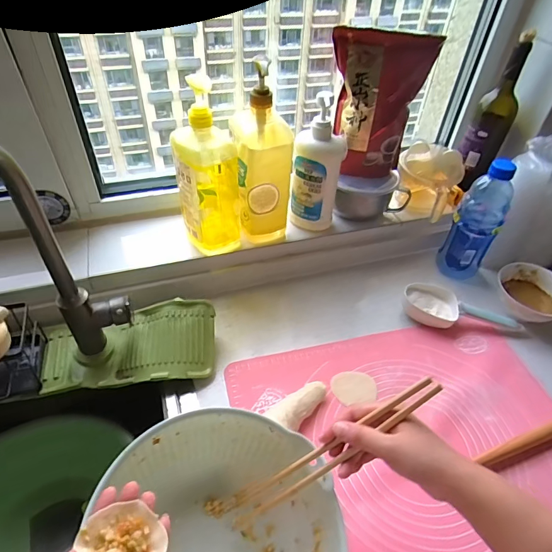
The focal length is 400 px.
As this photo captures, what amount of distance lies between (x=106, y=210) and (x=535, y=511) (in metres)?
0.77

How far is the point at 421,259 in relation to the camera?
0.86 metres

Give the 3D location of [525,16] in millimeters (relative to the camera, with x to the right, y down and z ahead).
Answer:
(450, -468, 722)

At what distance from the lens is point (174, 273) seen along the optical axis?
0.72 metres

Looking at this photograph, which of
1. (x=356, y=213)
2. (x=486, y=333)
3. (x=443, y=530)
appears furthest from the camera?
(x=356, y=213)

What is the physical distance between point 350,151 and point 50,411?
710 millimetres

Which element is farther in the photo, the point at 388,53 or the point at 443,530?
the point at 388,53

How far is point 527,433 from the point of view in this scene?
0.59 meters

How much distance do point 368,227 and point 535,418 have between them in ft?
1.44

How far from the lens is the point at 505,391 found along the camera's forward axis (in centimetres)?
64.7

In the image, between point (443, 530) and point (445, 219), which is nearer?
point (443, 530)

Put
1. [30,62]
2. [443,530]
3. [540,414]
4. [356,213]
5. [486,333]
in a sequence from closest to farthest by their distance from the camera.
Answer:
[443,530], [30,62], [540,414], [486,333], [356,213]

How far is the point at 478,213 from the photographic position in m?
0.74

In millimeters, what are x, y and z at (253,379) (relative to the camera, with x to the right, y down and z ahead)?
(-36, 165, 643)

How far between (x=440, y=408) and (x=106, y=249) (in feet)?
2.26

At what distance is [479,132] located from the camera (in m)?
0.79

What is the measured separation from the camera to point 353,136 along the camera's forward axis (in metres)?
0.72

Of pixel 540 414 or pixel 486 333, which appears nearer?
pixel 540 414

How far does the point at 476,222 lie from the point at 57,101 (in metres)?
0.73

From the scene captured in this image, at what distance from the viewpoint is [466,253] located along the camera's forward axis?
77.5cm

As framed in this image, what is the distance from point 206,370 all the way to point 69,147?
0.42m

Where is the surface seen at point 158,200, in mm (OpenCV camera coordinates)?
(-239, -154, 815)

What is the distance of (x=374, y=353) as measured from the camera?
0.70m
